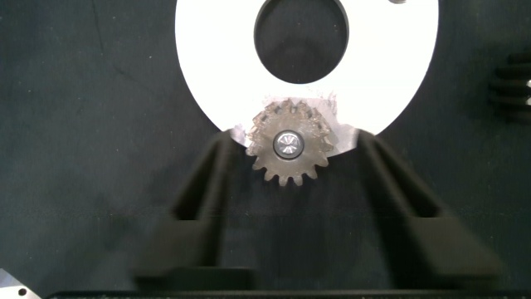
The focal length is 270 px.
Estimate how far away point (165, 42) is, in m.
0.16
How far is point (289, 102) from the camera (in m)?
0.12
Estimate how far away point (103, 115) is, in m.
0.17
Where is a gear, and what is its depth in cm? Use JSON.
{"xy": [290, 145], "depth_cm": 11.7}
